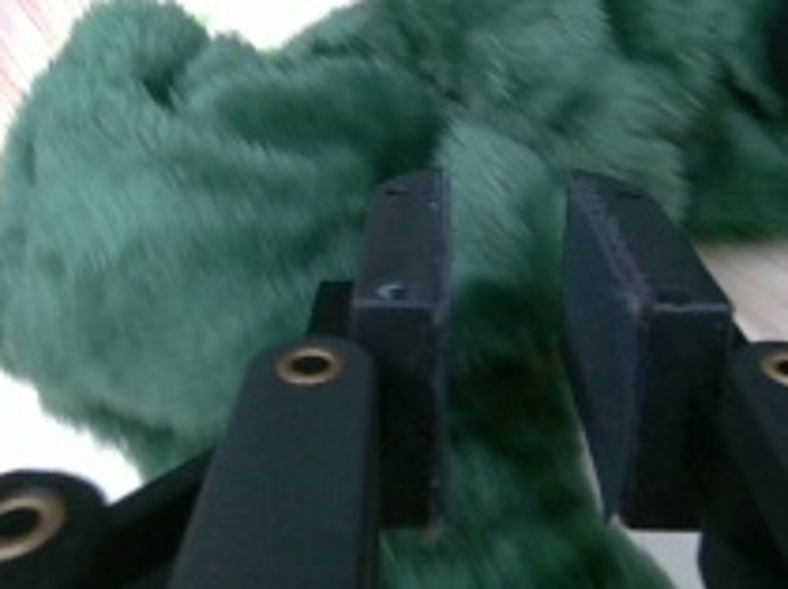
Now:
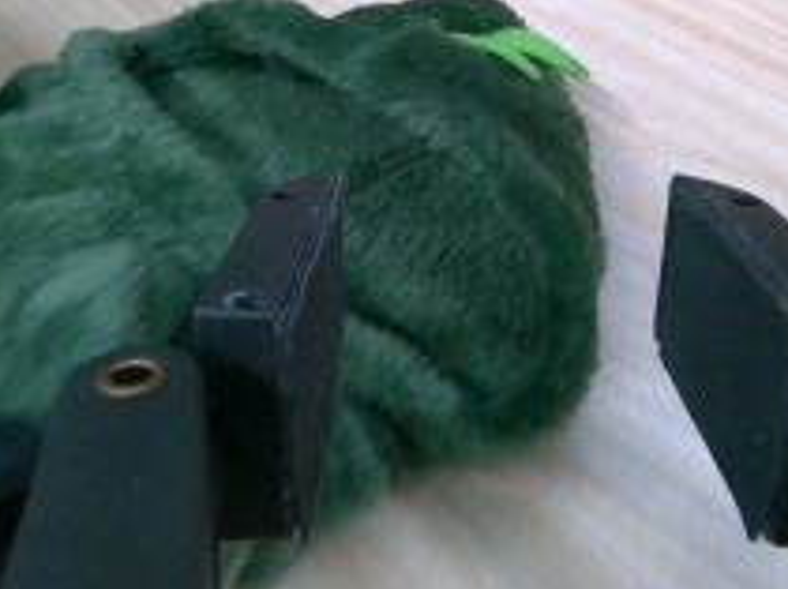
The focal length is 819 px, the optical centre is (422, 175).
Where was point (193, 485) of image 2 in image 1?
on the gripper
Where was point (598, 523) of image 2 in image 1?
out of view
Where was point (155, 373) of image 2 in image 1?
on the gripper
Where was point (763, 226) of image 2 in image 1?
on the gripper
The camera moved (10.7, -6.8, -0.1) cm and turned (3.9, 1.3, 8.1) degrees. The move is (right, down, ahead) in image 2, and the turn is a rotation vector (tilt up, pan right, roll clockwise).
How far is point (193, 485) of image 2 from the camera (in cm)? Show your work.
Match in image 1: it moves with the camera, so can't triangulate
Depth ≈ 5.6 cm
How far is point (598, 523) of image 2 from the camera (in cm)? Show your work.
Match in image 1: out of view, so can't triangulate
Depth ≈ 15.3 cm
